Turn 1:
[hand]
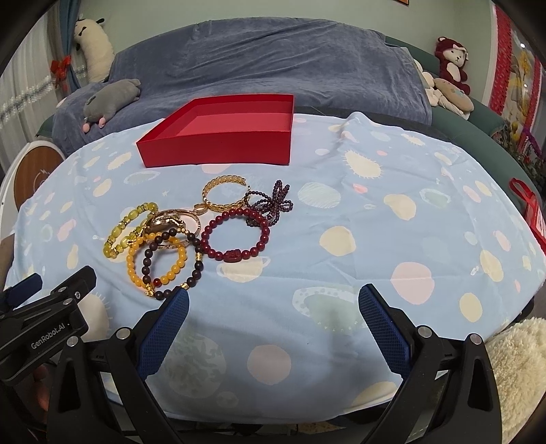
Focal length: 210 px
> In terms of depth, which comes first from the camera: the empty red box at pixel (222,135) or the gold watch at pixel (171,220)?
The gold watch is closer.
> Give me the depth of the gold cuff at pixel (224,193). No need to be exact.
The gold cuff at pixel (224,193) sits about 244 mm away.
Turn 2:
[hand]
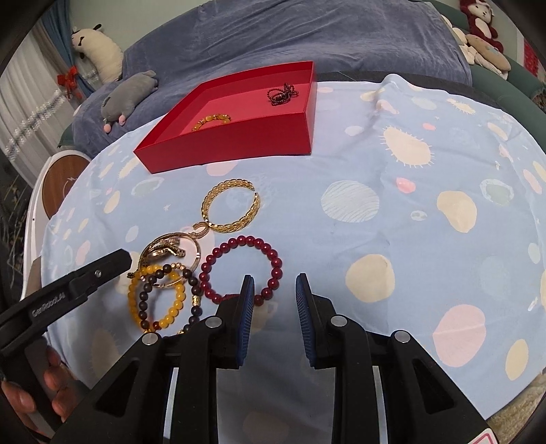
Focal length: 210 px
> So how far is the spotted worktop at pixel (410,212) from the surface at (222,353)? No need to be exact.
Best guess: 163 mm.
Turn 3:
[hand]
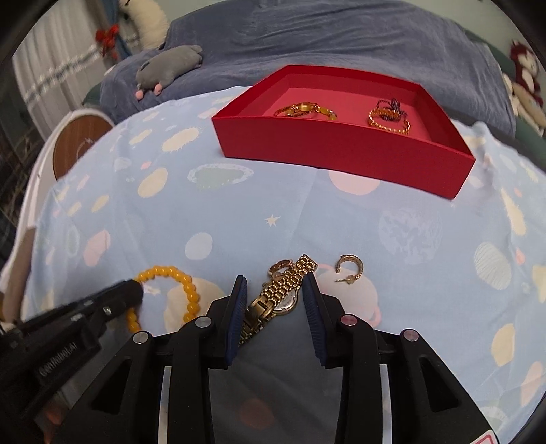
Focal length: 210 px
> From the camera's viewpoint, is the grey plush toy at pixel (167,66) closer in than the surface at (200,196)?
no
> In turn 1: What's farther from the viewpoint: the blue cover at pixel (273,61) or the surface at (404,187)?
the blue cover at pixel (273,61)
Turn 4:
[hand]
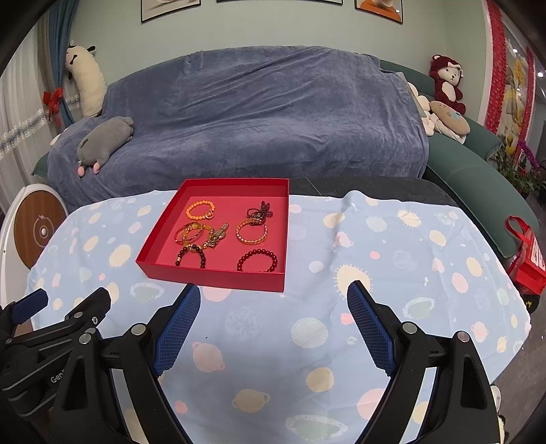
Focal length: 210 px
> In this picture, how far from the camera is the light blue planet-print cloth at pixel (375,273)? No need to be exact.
That's 322 mm.
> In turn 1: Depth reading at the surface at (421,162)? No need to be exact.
About 310 mm from the camera.
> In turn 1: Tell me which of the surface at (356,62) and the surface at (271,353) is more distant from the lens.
Probably the surface at (356,62).
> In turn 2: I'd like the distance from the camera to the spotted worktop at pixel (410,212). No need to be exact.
I'd say 146 mm.
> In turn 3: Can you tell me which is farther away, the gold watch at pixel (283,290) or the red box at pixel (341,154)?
It's the red box.
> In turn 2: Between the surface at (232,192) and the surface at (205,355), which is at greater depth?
The surface at (232,192) is farther.
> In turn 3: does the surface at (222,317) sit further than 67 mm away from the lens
yes
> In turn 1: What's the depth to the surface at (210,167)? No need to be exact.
Close to 285 mm.
